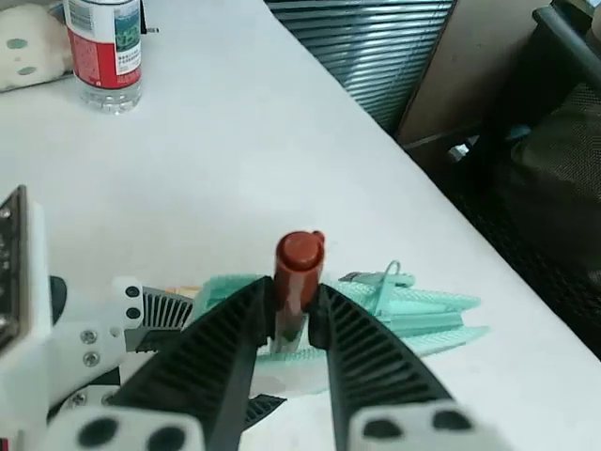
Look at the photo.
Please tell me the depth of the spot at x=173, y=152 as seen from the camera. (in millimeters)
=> 448 millimeters.
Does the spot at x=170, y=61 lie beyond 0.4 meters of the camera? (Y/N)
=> Y.
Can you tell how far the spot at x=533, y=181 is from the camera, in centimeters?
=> 62.4 centimeters.
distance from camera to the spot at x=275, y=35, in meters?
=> 0.604 meters.
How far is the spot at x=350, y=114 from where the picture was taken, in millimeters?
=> 564 millimeters.
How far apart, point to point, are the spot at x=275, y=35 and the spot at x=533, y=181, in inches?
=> 16.9 inches.
